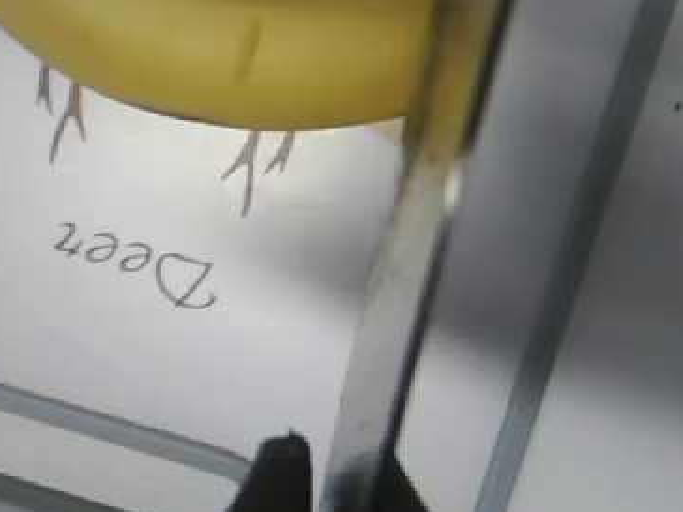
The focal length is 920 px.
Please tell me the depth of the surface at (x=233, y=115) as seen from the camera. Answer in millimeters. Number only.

193

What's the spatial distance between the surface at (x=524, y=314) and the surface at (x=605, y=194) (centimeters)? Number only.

3

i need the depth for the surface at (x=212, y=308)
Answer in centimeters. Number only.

23

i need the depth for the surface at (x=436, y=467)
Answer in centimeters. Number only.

23

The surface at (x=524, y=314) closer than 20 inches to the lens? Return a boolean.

True

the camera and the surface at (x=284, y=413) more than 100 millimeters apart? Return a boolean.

True

